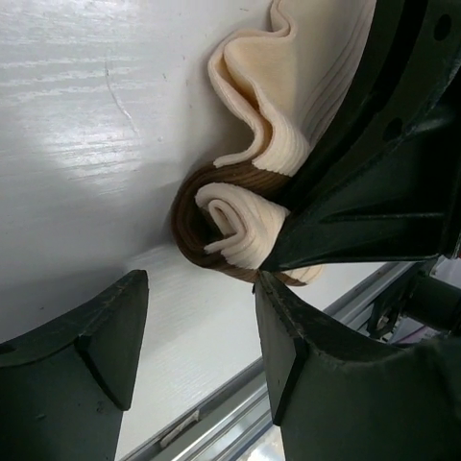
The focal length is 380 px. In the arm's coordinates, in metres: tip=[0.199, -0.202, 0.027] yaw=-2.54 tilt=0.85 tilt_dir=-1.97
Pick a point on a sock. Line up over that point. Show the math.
Sock: pixel (282, 79)
Going straight down, the gripper lands at: (164, 254)
Offset right in the image ~ 0.057 m
Offset up in the image ~ 0.069 m
Image right, in the arm's axes = (cos(yaw), sin(yaw)) = (cos(-2.54), sin(-2.54)) = (-0.824, -0.566)
Image up, in the arm's axes = (-sin(yaw), cos(yaw)) = (0.566, -0.824)
Move = offset right * image right + offset up * image up = 0.057 * (-0.824, -0.566) + 0.069 * (0.566, -0.824) = (-0.008, -0.089) m
Goal = tip + move = (0.199, -0.202) + (-0.008, -0.089) = (0.191, -0.291) m
Distance to move = sqrt((-0.008)**2 + (-0.089)**2) = 0.089 m
Already lined up (within 0.02 m)? 0.089 >= 0.02, so no
